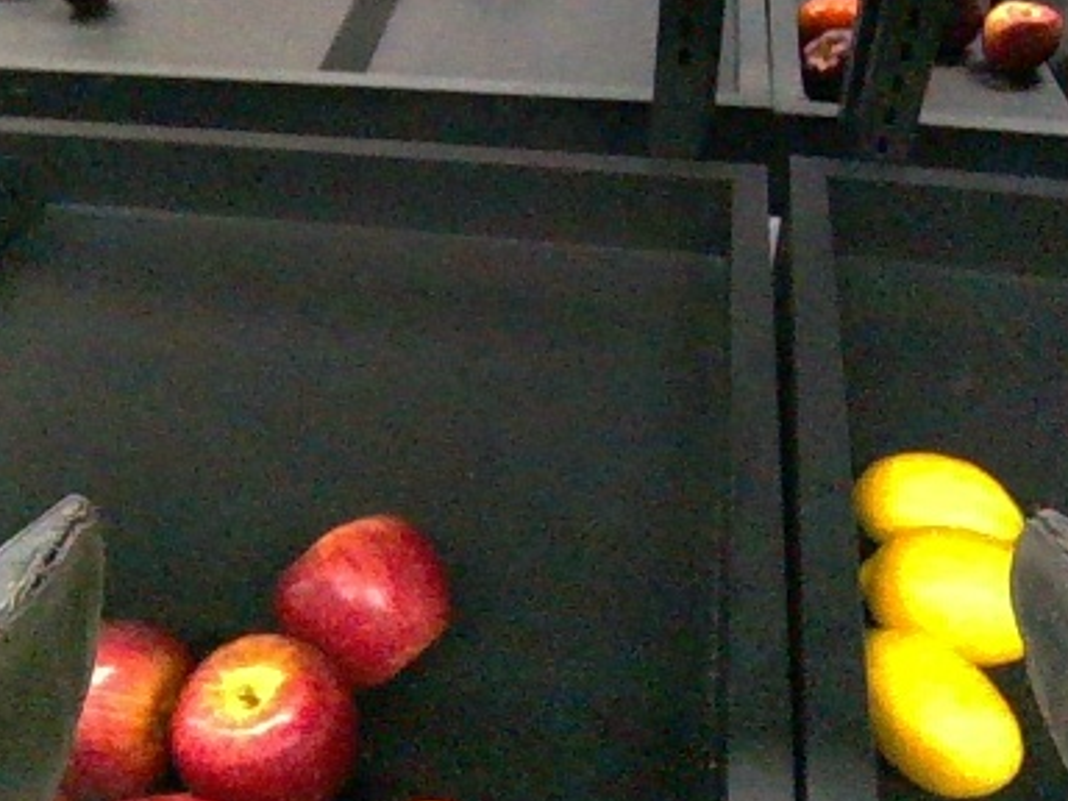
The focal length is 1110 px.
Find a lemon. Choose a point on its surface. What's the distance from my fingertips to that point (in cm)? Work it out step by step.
Where the fingertips would meet: pixel (552, 545), depth: about 10.0 cm
Lemon: pixel (944, 721), depth: about 49.1 cm
Ahead = object depth - fingertip depth = 49.1 - 10.0 = 39.1 cm
Right of the fingertips: about 20.6 cm
Down from the fingertips: about 16.7 cm
Total distance = sqrt(ahead^2 + right^2 + down^2) = sqrt(39.1^2 + 20.6^2 + 16.7^2) = 47.2 cm
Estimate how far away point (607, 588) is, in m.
0.605
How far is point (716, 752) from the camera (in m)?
0.495
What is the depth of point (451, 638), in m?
0.574
